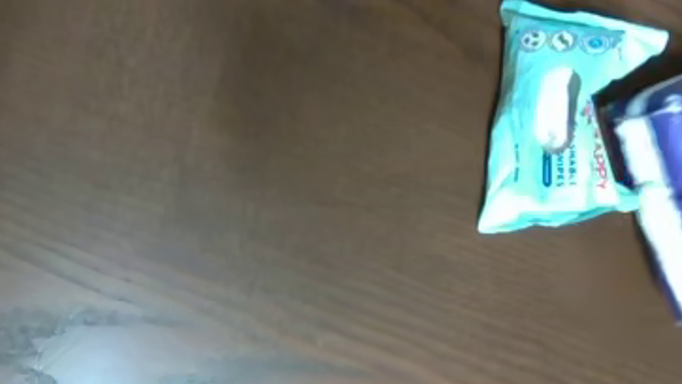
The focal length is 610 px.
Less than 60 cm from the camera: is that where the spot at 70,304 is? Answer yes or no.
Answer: Yes.
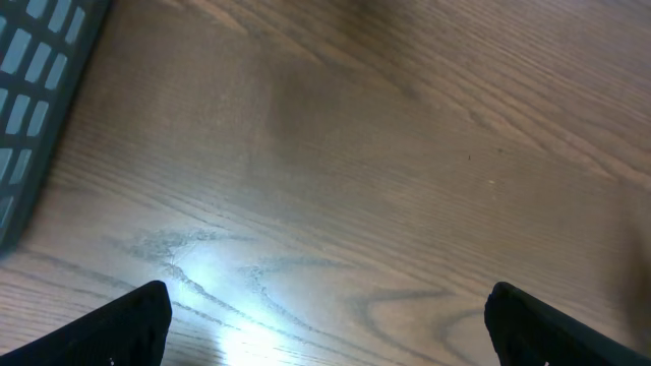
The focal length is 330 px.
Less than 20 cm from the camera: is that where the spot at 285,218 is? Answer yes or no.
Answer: No.
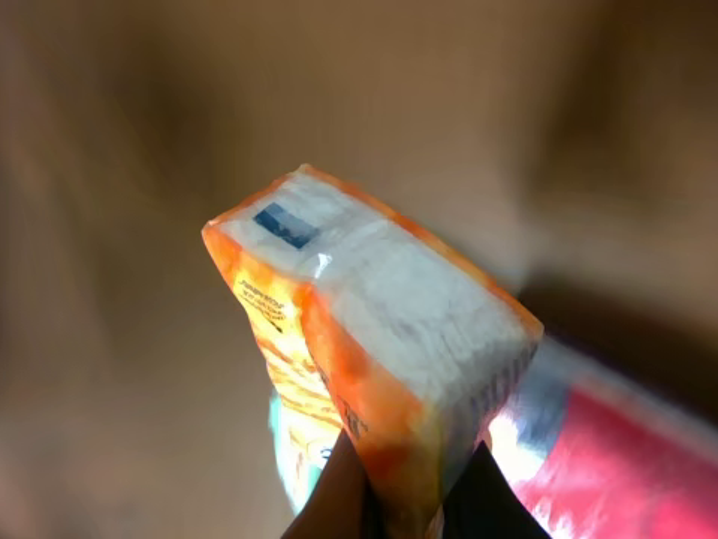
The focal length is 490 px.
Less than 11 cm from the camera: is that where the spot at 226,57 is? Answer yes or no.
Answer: No.
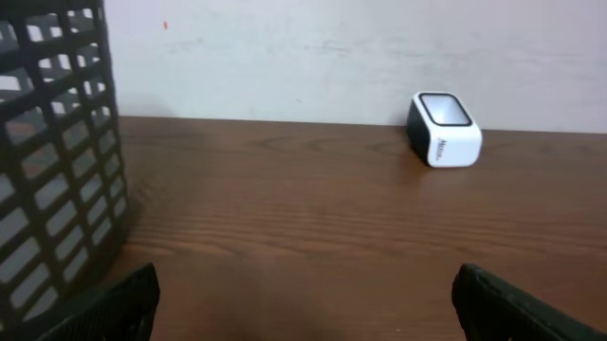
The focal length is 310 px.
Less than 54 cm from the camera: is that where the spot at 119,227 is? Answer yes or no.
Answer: Yes.
